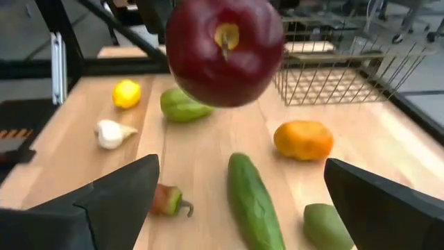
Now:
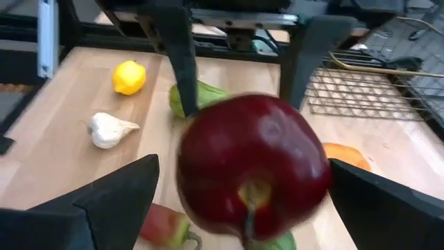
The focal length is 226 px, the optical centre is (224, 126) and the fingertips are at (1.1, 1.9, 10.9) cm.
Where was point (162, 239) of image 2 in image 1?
[159, 204]
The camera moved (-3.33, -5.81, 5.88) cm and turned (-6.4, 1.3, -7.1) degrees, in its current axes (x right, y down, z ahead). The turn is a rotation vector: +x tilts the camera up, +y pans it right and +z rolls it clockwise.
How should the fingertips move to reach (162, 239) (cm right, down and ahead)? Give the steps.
Match in image 1: (159, 204)
Lens distortion: small
With the camera's turn undone = (159, 204) rotated by (6.4, -1.3, 7.1) degrees = (148, 169)
Parallax in y = 169 − 239 = -70 px
Pixels from centre = 169 − 126 = 43 px
Depth = (focal length × move down − pixels from centre × move ahead) ÷ parallax = (226 × (-5.81) − 43 × 5.88) ÷ (-70) = (-1313.06 − 252.84) ÷ (-70) = -1565.9 ÷ (-70) = 22.4 cm
Right of the camera = (x − centre x) × depth ÷ focal length = (162 − 224) × 22.4 ÷ 226 = -6.1 cm
Down from the camera = (y − centre y) × depth ÷ focal length = (239 − 126) × 22.4 ÷ 226 = 11.2 cm
From the fingertips = (right, down, depth) − fingertips = (-6.1, 11.2, 22.4) − (1.1, 1.9, 10.9) = (-7.2, 9.3, 11.5) cm
Between the fingers? no
